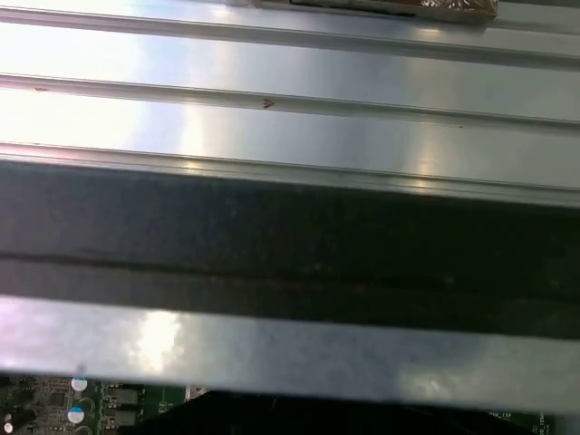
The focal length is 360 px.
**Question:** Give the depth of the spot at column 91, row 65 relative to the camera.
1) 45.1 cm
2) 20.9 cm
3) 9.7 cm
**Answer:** 2

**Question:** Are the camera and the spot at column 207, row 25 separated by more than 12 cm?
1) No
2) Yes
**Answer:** 2

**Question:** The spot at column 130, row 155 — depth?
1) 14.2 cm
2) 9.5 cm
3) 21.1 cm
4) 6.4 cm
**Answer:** 3

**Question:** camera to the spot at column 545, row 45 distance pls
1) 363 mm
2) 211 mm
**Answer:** 2

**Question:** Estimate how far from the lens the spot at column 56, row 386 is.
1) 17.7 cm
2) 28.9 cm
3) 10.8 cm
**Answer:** 1

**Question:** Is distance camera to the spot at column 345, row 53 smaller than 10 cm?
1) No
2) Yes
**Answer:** 1

